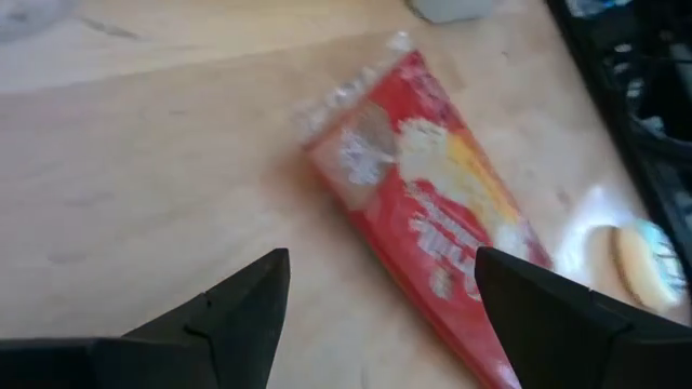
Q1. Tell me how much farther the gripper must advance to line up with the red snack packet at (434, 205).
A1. about 1.5 in

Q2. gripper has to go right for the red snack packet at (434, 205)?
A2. yes

